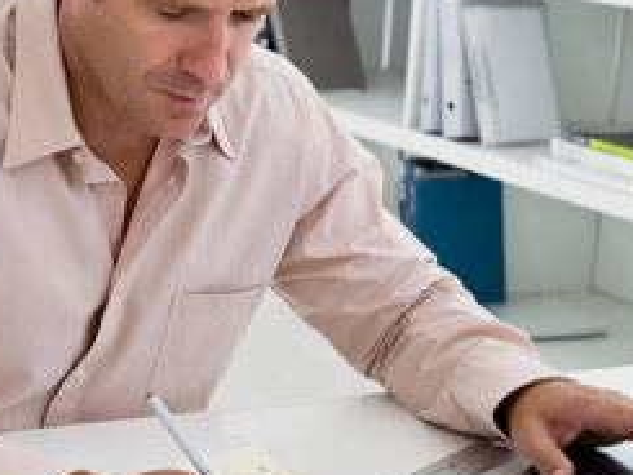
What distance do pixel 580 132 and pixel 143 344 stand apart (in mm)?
1238

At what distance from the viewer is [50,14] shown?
1506 mm

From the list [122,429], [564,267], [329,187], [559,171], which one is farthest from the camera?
[564,267]

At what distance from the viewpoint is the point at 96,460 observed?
136cm

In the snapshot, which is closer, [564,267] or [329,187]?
[329,187]

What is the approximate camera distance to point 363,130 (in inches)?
117

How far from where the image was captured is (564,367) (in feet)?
8.66

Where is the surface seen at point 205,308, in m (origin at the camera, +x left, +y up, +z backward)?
(0.11, -0.07, -1.61)

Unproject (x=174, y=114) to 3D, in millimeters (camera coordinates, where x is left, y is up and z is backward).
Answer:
(122, 106, -1423)

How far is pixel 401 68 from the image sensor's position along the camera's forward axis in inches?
143

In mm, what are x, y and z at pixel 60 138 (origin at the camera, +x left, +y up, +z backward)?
(227, 88, -1464)

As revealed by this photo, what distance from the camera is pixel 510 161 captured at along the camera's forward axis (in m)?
2.66

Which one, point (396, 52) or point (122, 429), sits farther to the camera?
point (396, 52)

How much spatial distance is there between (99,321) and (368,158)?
36 centimetres

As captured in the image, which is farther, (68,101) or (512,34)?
(512,34)

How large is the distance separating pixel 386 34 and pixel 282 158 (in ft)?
6.61

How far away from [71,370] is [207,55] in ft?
1.17

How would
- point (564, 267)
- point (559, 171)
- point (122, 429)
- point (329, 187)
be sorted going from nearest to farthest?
1. point (122, 429)
2. point (329, 187)
3. point (559, 171)
4. point (564, 267)

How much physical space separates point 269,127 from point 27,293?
307 millimetres

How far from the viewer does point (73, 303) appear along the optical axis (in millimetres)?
1525

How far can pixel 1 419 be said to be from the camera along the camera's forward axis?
5.06 feet

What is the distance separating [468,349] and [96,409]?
36 centimetres

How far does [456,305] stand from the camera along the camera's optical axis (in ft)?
5.43
